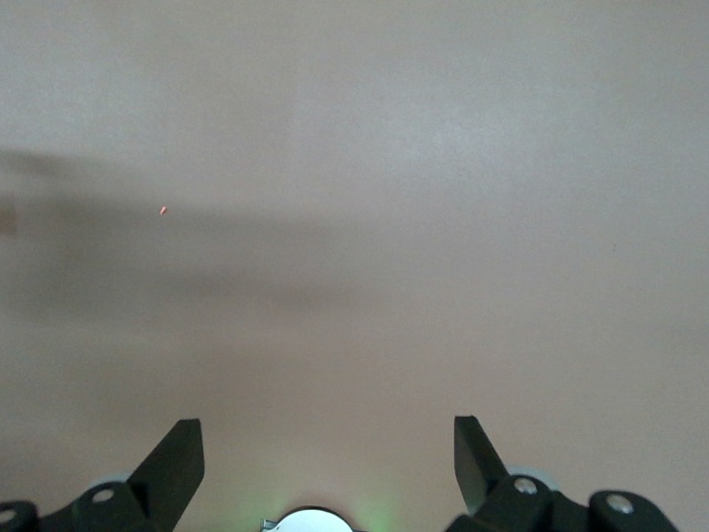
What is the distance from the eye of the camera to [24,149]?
1.983ft

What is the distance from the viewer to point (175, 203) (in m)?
0.61

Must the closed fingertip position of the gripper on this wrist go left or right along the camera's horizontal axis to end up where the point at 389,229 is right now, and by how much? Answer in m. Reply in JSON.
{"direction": "right", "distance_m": 0.056}

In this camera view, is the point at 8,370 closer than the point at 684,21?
No

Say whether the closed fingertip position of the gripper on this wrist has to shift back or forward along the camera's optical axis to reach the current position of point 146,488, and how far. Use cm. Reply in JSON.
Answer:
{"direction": "back", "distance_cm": 5.0}

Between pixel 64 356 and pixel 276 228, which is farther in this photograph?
pixel 64 356

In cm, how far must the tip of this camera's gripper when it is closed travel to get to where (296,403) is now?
54.5

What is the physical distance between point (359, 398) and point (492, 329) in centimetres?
23.0

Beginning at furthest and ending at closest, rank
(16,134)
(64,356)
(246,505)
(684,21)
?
(246,505)
(64,356)
(16,134)
(684,21)

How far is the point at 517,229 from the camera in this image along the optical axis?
1.980 ft

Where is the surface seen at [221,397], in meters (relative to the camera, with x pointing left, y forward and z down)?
(0.217, 0.681, 0.207)

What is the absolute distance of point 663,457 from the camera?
67.3 cm

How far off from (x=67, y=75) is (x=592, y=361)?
2.808 ft

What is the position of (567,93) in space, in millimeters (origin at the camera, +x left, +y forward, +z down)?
(-278, 561, -230)

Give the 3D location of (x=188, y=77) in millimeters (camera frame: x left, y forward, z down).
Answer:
(228, 575, -258)

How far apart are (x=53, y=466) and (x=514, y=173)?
2.880 ft

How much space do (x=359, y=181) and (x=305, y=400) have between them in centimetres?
35.0

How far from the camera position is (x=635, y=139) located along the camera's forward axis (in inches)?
22.44

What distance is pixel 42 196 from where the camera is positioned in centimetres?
61.9

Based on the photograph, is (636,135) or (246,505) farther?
(246,505)

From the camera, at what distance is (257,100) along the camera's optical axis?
1.898 ft

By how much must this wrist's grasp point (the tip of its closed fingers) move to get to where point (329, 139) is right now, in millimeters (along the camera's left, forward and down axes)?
(27, 422, -236)

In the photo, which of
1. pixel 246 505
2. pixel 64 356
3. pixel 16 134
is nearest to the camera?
pixel 16 134

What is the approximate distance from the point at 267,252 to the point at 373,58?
30.2cm

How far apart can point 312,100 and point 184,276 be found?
0.32 metres

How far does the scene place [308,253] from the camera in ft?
2.04

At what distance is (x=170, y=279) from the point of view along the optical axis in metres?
0.64
